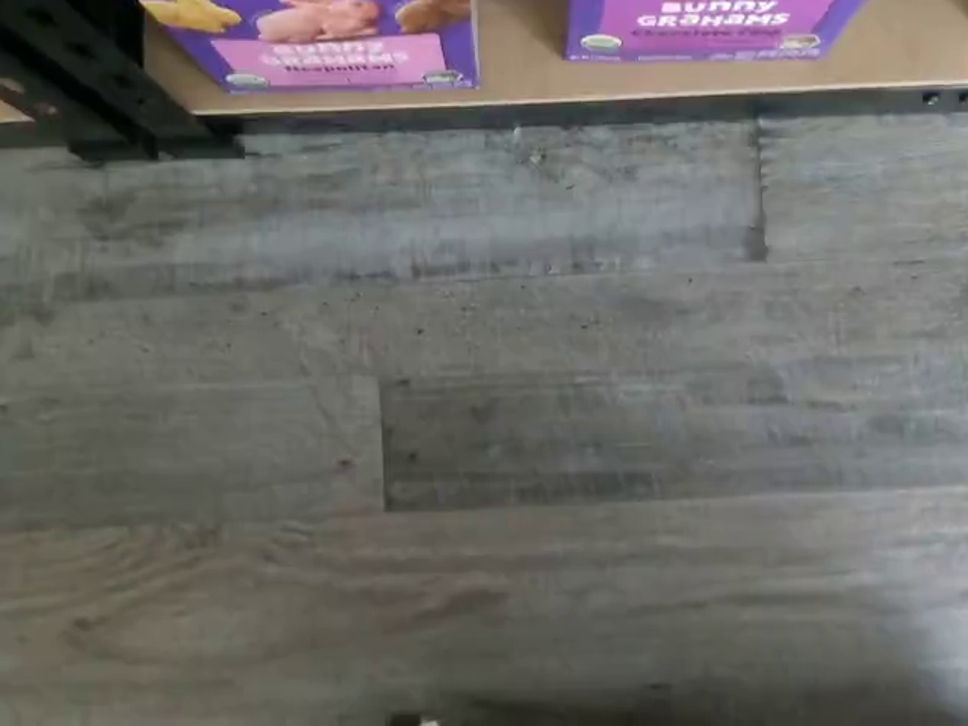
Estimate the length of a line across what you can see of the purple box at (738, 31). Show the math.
True size ≈ 13.5 cm
Edge pixels: (569, 31), (840, 31)
Size in the image = 840 - 569 = 271 px
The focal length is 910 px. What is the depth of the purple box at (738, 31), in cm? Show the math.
Depth = focal length · true size / size in the image = 910 · 13.5 / 271 = 45.3 cm
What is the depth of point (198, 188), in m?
0.577
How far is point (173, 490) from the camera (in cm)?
56.6
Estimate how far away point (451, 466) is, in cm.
56.0
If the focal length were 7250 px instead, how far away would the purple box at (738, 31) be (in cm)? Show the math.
Depth = focal length · true size / size in the image = 7250 · 13.5 / 271 = 361.2 cm
